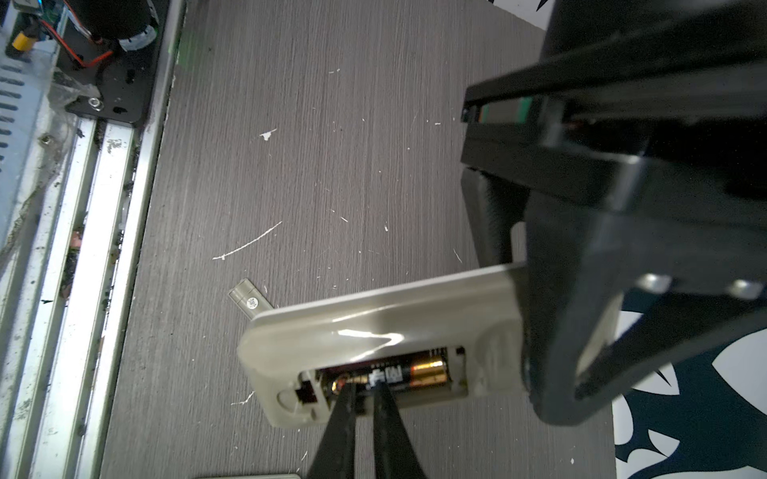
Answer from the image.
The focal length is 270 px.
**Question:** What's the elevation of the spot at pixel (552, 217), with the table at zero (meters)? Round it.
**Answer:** about 0.28 meters

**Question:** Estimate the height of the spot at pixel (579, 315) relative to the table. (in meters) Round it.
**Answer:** about 0.28 meters

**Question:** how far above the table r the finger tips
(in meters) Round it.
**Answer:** about 0.23 meters

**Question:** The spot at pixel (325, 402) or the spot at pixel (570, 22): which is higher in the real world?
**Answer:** the spot at pixel (570, 22)

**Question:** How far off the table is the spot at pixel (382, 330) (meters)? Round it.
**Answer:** about 0.24 meters

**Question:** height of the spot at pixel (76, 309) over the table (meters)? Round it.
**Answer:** about 0.00 meters

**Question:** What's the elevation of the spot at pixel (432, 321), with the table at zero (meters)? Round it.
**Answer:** about 0.24 meters

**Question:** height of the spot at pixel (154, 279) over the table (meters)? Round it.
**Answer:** about 0.00 meters

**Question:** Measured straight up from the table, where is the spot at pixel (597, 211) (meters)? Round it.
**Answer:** about 0.29 meters

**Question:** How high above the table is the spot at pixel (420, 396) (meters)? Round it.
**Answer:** about 0.23 meters

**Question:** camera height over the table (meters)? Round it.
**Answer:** about 0.32 meters

